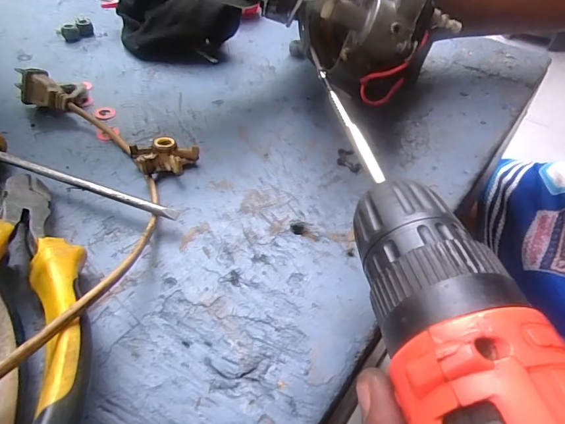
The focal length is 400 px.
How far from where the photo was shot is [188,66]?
0.35 meters

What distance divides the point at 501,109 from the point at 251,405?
30.5 centimetres

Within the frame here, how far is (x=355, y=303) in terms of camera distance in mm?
188

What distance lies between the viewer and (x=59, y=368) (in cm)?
13.1

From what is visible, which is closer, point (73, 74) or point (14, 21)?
point (73, 74)

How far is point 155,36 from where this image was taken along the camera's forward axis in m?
0.35

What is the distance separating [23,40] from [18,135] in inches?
6.44

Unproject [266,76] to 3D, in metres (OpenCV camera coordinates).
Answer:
(-0.014, -0.120, 0.350)

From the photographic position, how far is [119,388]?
0.511 ft

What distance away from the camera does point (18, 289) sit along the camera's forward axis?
0.612 ft

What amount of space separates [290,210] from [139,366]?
0.369ft

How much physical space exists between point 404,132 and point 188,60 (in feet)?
0.66

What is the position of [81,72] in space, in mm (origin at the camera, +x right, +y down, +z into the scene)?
(-169, -118, 335)

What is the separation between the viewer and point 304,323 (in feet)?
0.59

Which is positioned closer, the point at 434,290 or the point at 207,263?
the point at 434,290

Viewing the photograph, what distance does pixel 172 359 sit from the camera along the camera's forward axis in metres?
0.17

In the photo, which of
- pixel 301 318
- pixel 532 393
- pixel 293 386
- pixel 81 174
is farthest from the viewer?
pixel 81 174

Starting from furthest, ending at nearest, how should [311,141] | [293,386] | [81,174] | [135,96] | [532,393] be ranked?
[135,96], [311,141], [81,174], [293,386], [532,393]

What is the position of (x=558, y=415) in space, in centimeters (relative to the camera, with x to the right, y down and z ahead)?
(6.2, 4.6, 8.9)

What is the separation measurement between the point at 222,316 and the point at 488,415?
0.12 m

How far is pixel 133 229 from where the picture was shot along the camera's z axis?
21.5cm

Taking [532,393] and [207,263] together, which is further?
[207,263]

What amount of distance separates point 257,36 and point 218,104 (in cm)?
13.4
